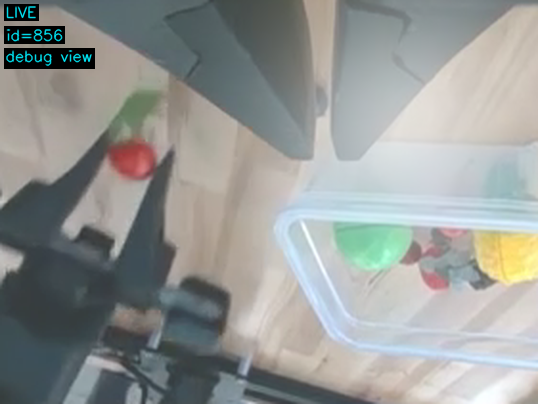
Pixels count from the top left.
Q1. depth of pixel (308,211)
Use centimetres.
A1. 31.2 cm

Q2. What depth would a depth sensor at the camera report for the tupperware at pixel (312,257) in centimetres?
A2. 35.4 cm

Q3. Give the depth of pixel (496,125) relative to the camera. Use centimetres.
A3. 31.1 cm

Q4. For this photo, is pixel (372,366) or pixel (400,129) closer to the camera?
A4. pixel (400,129)

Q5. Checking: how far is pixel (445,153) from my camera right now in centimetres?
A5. 32.8 cm

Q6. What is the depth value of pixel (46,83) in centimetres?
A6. 40.3 cm

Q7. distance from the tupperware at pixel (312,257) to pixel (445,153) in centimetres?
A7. 9.4 cm

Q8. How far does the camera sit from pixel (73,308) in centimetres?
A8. 36.0 cm

